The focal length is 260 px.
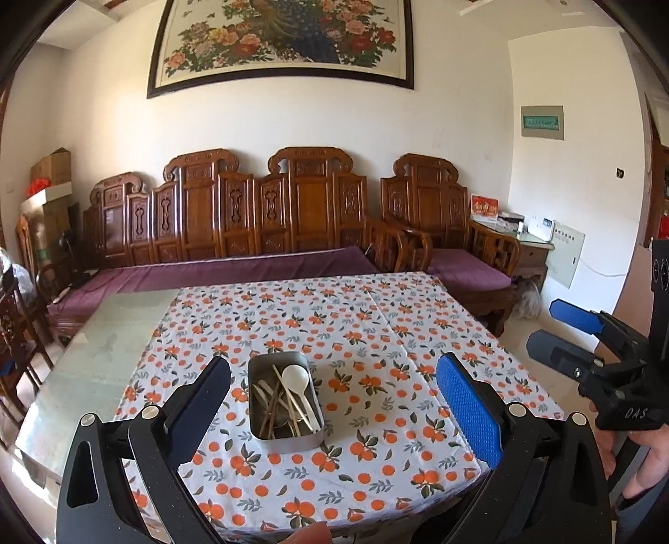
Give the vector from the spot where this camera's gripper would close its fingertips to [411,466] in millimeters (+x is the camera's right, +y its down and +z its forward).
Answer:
(130, 270, 209)

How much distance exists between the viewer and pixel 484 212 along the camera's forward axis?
1705 millimetres

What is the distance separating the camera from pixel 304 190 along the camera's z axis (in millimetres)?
1488

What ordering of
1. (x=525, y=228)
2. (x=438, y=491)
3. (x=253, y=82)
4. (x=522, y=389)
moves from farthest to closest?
(x=525, y=228), (x=253, y=82), (x=522, y=389), (x=438, y=491)

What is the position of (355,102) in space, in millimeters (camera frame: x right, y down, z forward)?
(138, -1170, 1352)

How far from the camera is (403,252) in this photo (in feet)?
3.553

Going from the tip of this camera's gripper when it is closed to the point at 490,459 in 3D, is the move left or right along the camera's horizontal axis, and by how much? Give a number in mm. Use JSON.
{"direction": "right", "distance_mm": 51}

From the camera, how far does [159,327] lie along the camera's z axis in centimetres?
64.9

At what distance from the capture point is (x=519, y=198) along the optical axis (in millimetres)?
1693

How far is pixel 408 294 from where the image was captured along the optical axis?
2.876ft

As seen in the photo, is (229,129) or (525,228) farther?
(525,228)

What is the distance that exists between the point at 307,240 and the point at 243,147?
2.393 feet

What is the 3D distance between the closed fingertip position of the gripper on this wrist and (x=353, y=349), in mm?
508

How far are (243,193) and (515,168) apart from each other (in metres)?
2.180

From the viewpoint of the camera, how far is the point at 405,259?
1101 millimetres

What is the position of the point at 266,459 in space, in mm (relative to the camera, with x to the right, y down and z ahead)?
(-113, 293, 350)

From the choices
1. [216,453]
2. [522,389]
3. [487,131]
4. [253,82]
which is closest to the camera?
[216,453]

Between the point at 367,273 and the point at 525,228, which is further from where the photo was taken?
the point at 525,228

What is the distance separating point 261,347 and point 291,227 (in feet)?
3.405

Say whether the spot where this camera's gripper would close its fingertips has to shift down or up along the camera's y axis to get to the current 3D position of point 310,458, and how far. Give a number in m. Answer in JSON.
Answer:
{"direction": "down", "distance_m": 0.255}

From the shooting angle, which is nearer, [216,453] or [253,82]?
[216,453]

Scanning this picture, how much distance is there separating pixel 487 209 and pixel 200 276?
2.037 metres

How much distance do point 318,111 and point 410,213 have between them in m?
0.909

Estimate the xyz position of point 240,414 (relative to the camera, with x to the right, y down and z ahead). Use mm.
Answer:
(-182, 250, 430)

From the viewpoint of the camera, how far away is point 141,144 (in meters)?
1.174

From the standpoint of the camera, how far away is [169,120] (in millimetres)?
1159

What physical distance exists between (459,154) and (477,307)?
1.174 meters
